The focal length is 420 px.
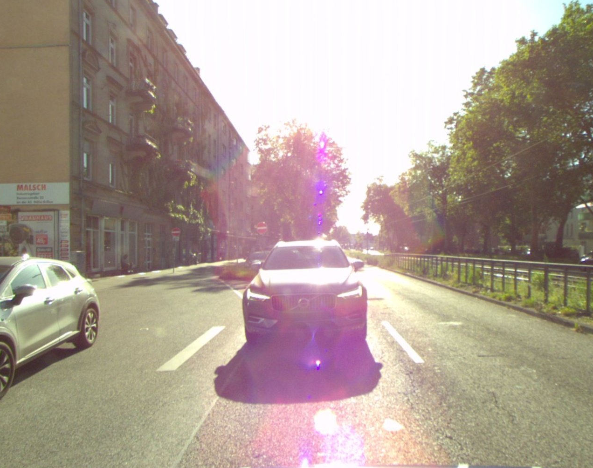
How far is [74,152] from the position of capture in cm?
2095

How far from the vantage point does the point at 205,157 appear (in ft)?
145

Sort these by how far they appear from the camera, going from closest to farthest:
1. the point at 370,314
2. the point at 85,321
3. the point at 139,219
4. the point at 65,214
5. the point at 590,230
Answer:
the point at 85,321
the point at 370,314
the point at 65,214
the point at 139,219
the point at 590,230

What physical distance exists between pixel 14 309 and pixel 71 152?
17305mm

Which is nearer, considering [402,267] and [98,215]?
[98,215]

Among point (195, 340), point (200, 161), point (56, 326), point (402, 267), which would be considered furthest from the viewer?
point (200, 161)

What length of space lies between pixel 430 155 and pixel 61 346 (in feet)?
220

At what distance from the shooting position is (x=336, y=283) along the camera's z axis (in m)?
6.85

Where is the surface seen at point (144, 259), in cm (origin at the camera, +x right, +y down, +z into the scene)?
(-999, 171, 2890)

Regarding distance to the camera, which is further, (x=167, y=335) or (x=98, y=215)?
(x=98, y=215)

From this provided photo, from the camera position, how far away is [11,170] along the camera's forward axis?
20975mm

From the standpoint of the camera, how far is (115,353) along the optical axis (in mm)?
7186

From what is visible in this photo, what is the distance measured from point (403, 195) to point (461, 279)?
56.8 metres

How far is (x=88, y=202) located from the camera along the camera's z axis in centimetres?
2204

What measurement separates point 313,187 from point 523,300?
158ft

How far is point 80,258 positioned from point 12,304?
16.7 meters

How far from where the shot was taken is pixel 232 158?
57.8 metres

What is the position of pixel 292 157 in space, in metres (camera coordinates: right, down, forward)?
(-0.27, -10.14, 57.27)

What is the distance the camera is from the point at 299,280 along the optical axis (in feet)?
22.8

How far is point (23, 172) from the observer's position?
821 inches

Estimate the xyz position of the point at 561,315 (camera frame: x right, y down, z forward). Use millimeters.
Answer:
(5180, 1590, 7903)

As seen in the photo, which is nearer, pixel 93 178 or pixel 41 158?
pixel 41 158

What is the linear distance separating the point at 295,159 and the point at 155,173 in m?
28.8
